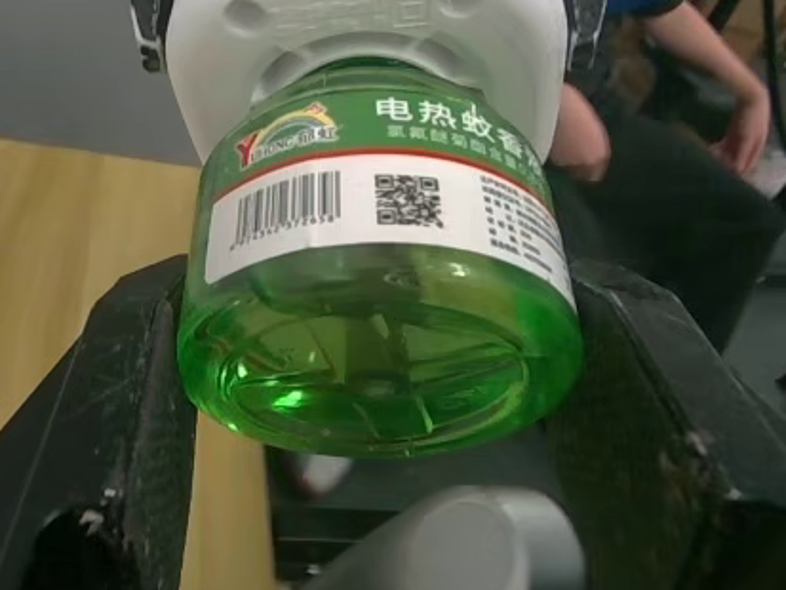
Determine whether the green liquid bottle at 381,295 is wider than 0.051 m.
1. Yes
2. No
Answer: 2. No
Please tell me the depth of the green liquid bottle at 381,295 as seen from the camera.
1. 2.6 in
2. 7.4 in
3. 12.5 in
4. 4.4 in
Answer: 1. 2.6 in
